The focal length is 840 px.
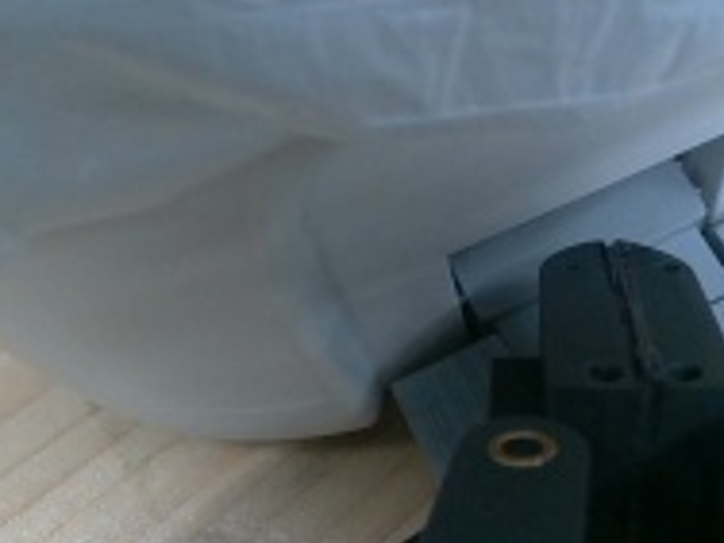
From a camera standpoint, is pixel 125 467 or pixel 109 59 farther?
pixel 125 467

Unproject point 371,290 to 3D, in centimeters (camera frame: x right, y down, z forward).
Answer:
(0.1, 0.2, 9.6)

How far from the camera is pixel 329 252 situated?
8.5cm

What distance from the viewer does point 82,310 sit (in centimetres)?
8.1

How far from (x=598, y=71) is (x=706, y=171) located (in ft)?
0.183

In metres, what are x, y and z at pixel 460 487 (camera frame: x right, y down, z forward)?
(0.008, 0.017, 0.065)

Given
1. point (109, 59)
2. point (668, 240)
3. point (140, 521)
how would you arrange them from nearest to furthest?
point (109, 59) < point (668, 240) < point (140, 521)

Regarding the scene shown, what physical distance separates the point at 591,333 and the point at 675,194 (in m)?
0.030

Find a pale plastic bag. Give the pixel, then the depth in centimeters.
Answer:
[286, 98], 4.4 centimeters

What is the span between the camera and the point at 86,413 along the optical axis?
137 mm

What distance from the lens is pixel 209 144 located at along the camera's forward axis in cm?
5.0

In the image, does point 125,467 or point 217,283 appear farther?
point 125,467

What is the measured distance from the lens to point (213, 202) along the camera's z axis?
0.223 feet

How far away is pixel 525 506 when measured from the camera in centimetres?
6.2

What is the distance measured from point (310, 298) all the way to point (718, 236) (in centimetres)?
5.3

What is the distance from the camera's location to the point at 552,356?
0.079 m

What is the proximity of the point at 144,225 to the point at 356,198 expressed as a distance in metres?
0.019

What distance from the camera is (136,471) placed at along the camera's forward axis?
0.131m
